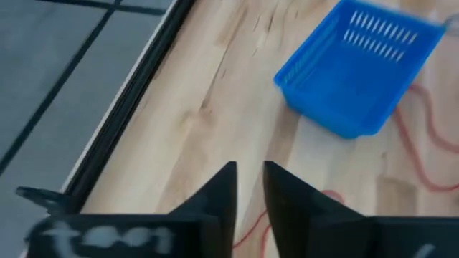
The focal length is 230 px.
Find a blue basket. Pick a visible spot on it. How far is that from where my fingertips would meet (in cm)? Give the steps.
Where the fingertips would meet: pixel (252, 171), depth ≈ 11.0 cm
Blue basket: pixel (345, 77), depth ≈ 29.9 cm
Ahead = object depth - fingertip depth = 29.9 - 11.0 = 18.9 cm
Right of the fingertips ≈ 13.8 cm
Down from the fingertips ≈ -8.9 cm
Straight-line distance = √(ahead² + right² + down²) = √(18.9² + 13.8² + (-8.9)²) = 25.0 cm
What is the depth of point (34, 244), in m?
0.036
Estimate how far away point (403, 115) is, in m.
0.269
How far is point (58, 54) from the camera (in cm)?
172.7
